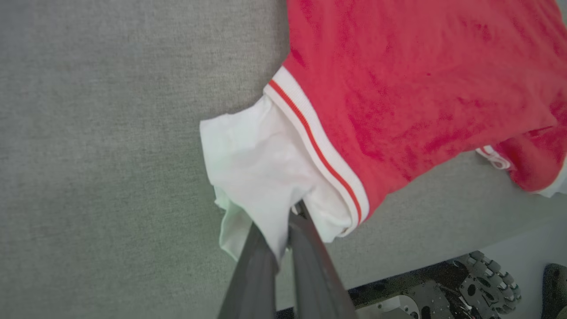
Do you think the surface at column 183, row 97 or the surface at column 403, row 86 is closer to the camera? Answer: The surface at column 183, row 97
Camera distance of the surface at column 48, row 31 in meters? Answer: 0.117 m
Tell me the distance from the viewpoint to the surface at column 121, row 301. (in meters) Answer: 0.130 m
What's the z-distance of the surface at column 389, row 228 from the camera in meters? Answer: 0.164 m
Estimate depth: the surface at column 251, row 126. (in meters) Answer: 0.124 m
